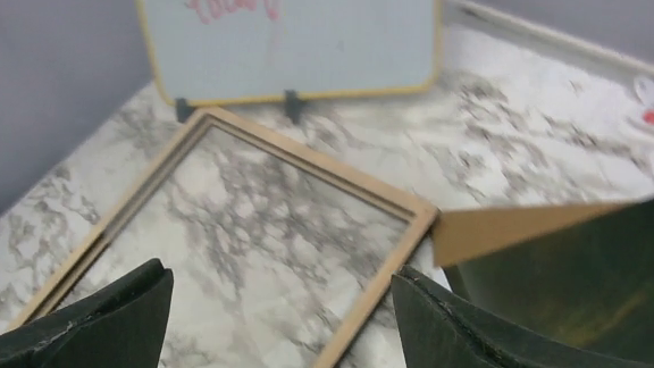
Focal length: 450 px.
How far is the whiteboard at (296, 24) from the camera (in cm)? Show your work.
Physical size ≈ 34.7 cm
Opposite edges: (142, 24), (438, 24)
Apparent size = 438 − 142 = 296 px
Depth = focal length × physical size ÷ apparent size = 450 × 34.7 ÷ 296 = 52.8 cm
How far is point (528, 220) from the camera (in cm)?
40.5
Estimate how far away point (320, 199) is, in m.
0.483
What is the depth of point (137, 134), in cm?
62.0
